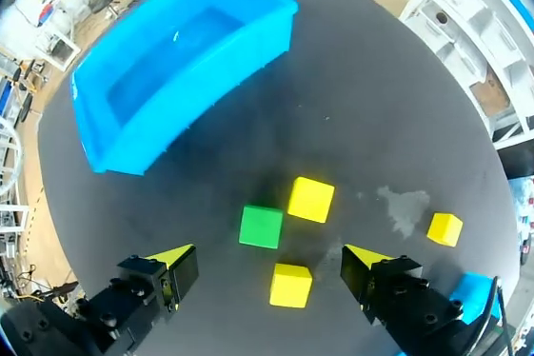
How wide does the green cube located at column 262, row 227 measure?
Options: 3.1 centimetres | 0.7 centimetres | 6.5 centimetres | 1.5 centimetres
3.1 centimetres
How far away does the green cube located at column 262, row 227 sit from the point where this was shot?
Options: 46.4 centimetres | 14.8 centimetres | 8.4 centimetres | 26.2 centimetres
14.8 centimetres
